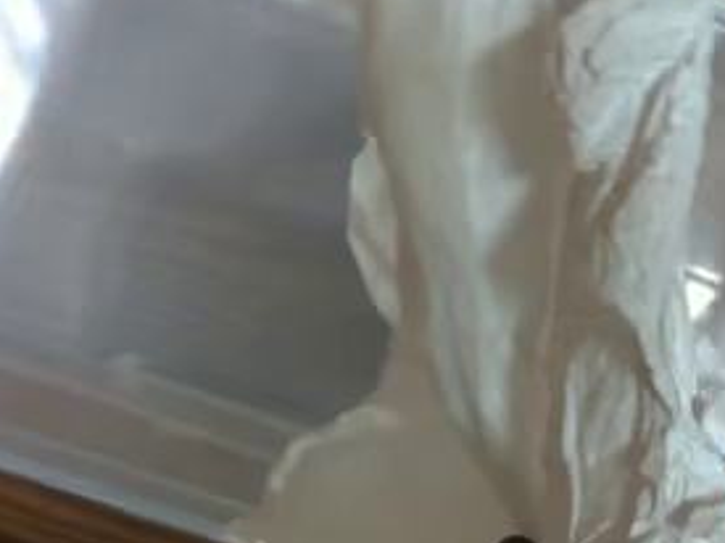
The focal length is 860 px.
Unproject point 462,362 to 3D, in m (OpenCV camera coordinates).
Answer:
(0.015, 0.014, 0.127)

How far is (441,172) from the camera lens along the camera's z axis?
12.7 centimetres

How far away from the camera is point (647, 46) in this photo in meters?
0.12

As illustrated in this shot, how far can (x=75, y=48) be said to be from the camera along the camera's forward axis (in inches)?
13.90

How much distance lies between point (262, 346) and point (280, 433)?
3.4cm

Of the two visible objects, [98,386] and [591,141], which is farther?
[98,386]

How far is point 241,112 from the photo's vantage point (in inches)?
13.56

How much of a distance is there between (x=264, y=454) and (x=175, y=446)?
34 mm

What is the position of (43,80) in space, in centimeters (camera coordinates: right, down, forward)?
(-11.6, -7.2, 35.5)

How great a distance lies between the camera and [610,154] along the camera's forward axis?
0.12 m

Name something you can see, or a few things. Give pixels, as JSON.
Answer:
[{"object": "clear tub", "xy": [17, 249]}]

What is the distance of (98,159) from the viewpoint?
0.35 meters

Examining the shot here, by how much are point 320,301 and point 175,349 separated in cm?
5.8

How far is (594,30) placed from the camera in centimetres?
12.1

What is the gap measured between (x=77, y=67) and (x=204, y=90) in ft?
0.16

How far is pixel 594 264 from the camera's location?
11.9cm

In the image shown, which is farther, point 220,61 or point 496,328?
point 220,61

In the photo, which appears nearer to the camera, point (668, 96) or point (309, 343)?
point (668, 96)
